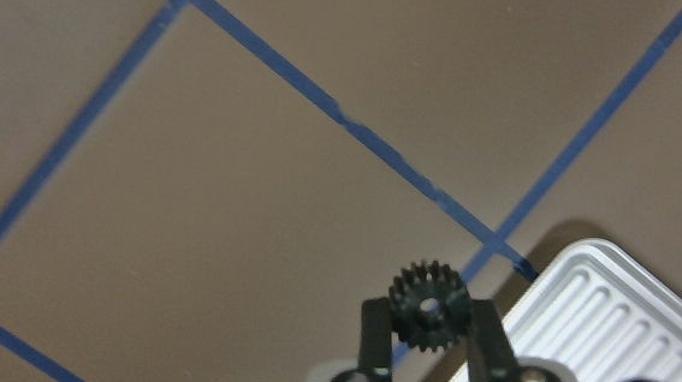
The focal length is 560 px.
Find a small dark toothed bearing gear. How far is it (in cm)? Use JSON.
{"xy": [428, 294], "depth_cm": 15.1}
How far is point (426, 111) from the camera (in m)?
0.342
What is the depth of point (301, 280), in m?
0.354
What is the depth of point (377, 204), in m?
0.349
